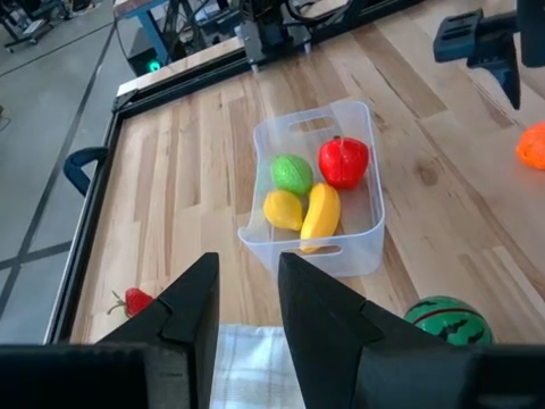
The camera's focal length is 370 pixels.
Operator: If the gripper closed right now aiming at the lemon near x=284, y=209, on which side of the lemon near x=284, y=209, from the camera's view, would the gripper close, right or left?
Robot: left
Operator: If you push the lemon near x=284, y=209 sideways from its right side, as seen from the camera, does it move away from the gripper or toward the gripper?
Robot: toward the gripper
